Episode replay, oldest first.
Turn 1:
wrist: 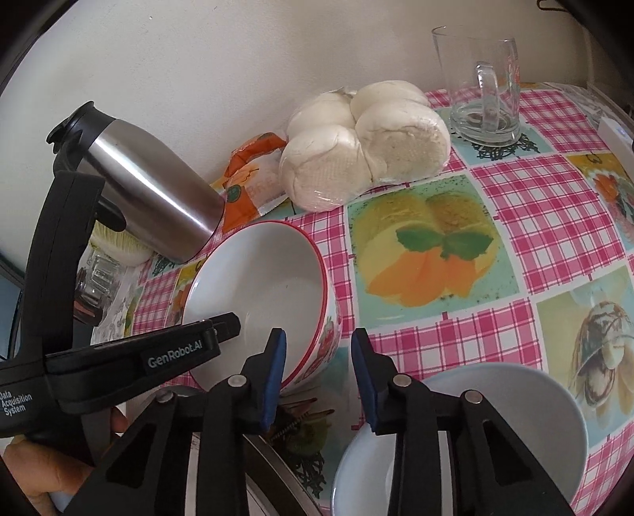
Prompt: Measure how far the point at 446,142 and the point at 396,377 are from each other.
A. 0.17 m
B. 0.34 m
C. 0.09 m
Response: A

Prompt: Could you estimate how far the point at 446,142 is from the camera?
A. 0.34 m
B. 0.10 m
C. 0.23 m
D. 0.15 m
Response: D

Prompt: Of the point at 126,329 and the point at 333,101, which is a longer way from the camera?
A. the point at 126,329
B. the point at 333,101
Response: A

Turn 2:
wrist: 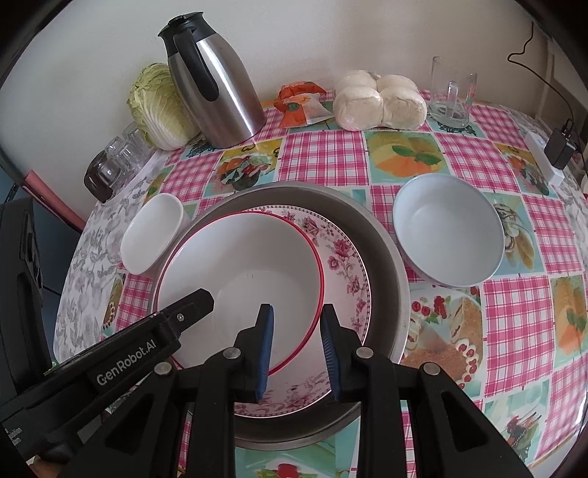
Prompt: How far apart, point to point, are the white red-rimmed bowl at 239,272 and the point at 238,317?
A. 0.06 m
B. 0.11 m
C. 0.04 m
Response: C

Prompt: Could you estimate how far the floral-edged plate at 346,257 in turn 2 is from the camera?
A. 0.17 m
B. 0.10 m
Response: A

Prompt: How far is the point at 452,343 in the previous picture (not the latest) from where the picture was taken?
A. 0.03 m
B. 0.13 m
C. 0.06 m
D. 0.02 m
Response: B

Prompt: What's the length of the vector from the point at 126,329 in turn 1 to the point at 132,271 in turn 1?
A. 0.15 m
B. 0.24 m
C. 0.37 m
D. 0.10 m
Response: A

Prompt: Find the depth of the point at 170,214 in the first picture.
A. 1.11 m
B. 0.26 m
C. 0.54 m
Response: B

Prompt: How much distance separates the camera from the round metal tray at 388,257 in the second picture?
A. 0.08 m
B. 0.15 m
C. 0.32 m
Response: B

